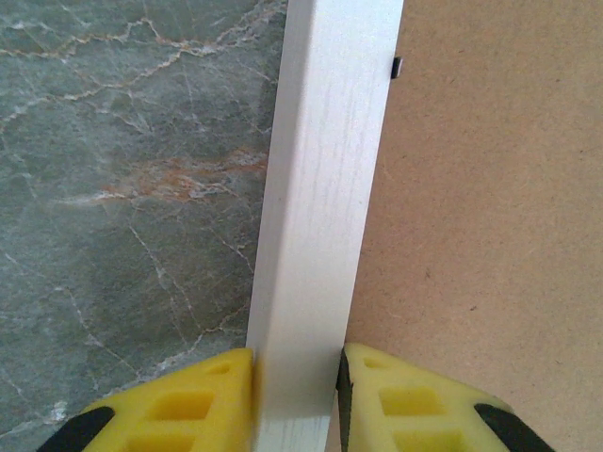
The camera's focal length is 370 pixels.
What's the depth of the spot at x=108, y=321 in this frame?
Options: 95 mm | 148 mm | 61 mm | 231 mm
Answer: 95 mm
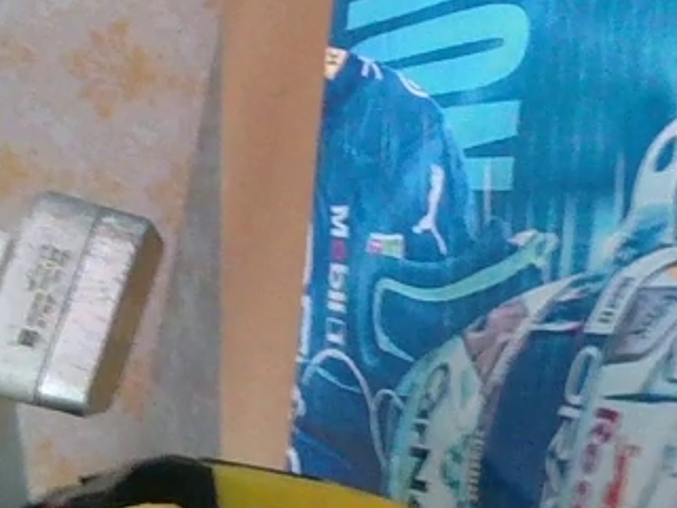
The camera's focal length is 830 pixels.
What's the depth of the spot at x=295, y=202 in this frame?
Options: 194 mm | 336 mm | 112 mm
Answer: 336 mm
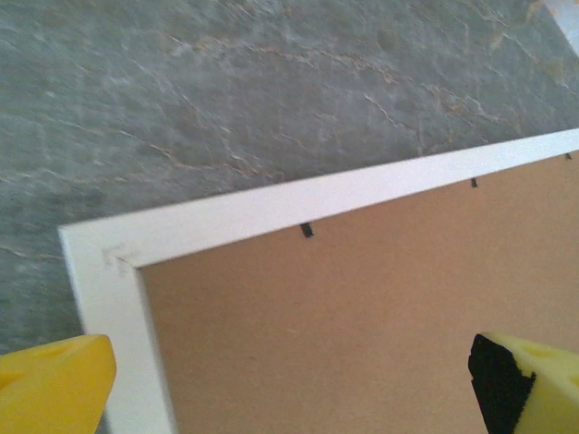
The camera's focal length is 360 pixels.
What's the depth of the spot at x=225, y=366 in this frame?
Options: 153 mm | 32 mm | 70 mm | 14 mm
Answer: 153 mm
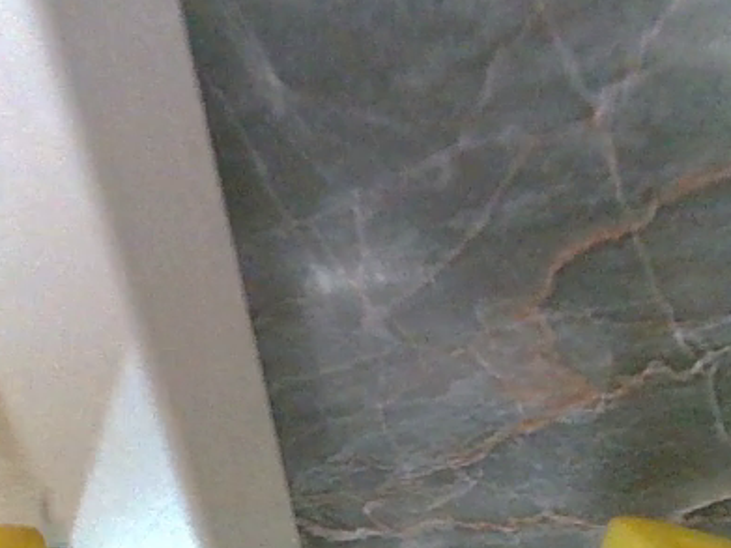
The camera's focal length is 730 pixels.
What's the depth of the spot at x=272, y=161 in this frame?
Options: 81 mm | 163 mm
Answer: 81 mm
